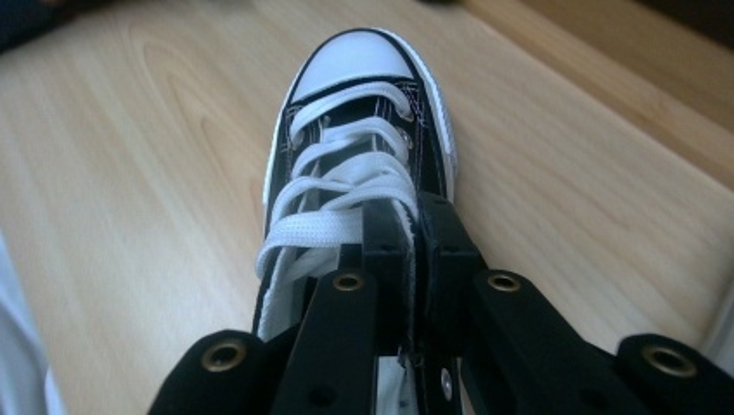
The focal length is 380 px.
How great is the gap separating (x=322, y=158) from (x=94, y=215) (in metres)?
0.151

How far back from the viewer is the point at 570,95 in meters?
0.219

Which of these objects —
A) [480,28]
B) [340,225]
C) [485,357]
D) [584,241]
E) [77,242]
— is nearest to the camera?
[485,357]

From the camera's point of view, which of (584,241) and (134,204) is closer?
(584,241)

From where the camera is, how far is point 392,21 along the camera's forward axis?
257mm

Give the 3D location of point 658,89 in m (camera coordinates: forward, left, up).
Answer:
(0.205, -0.161, 0.065)

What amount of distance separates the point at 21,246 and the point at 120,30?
16.8 cm

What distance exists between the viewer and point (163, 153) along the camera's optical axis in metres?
0.224

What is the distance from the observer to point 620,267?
0.175 metres

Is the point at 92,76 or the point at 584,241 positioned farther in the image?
the point at 92,76

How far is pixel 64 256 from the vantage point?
0.200 meters

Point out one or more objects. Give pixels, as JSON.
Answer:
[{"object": "sneaker", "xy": [364, 163]}]

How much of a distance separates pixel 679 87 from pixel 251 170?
247 mm

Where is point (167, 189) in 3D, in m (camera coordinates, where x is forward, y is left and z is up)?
(0.213, 0.113, 0.010)

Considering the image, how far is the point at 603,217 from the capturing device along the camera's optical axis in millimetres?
187

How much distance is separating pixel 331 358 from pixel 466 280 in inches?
1.37

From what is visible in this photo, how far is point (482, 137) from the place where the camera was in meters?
0.211

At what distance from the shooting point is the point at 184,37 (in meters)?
0.267
